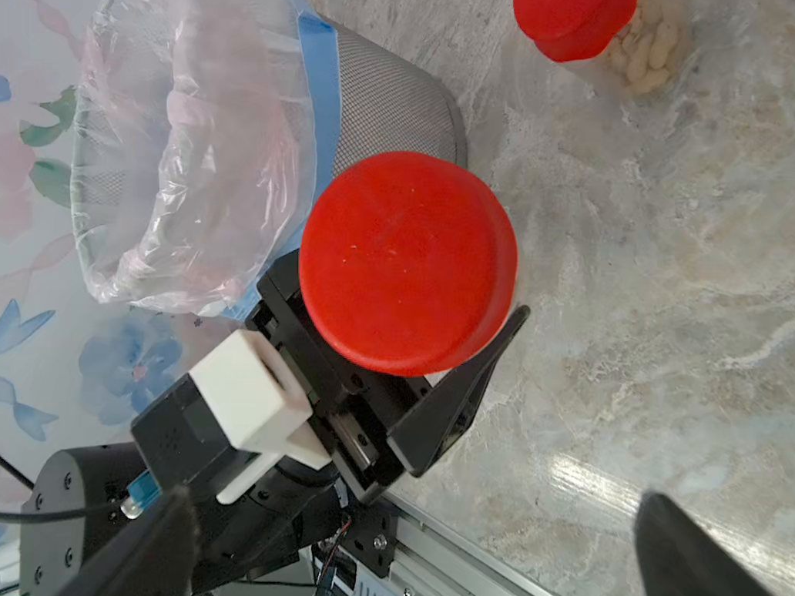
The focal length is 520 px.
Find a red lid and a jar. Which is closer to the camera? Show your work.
Red lid: pixel (409, 254), depth ≈ 15.3 cm
Jar: pixel (594, 10), depth ≈ 29.2 cm
Depths: 15.3 < 29.2
Closer: red lid
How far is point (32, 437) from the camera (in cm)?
64.8
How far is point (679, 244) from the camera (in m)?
0.37
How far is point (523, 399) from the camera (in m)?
0.45
